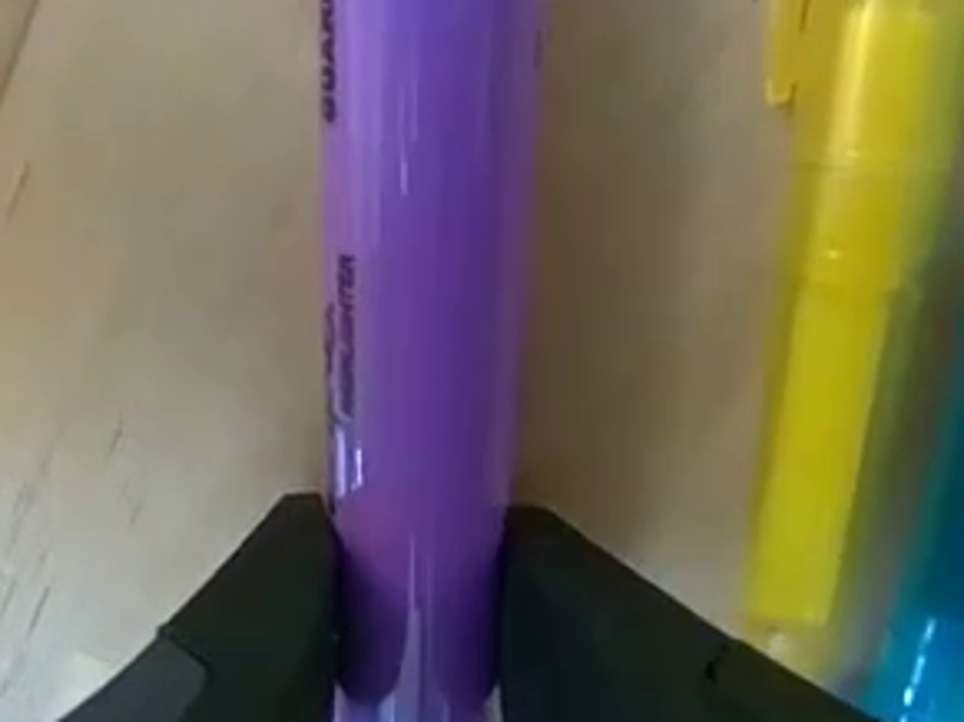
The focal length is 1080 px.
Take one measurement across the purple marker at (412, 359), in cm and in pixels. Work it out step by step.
Real size ≈ 1.5 cm
Endpoints: (329, 359), (515, 359)
Size in the image = 515 − 329 = 186 px
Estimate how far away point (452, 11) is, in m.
0.08
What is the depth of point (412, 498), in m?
0.09
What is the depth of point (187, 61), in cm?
10.2
